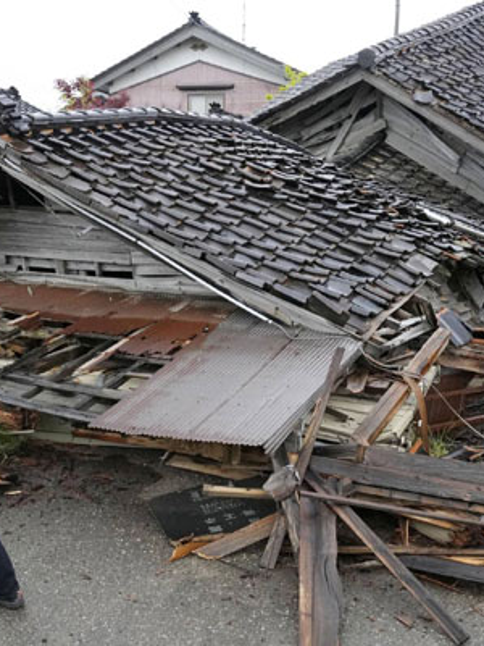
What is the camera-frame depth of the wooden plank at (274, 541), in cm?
452.3
